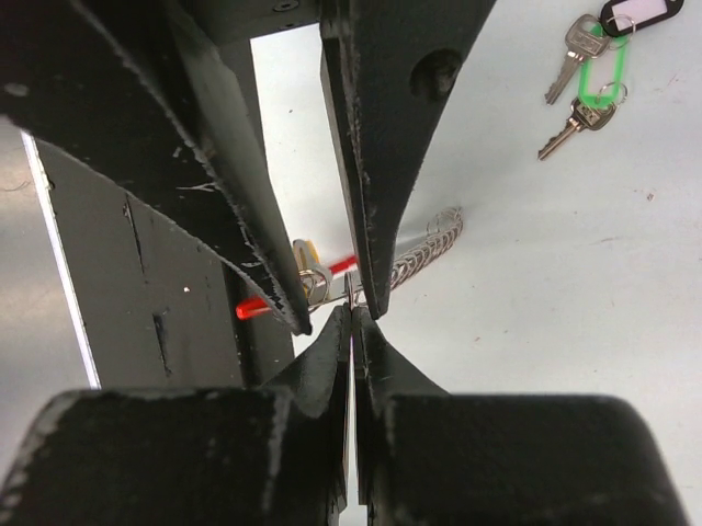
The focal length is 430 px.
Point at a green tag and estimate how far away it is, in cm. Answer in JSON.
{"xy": [600, 71], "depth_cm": 25.7}
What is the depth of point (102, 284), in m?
0.316
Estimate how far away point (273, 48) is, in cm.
27.0
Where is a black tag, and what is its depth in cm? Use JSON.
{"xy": [608, 19], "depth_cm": 24.5}
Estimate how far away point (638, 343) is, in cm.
30.1
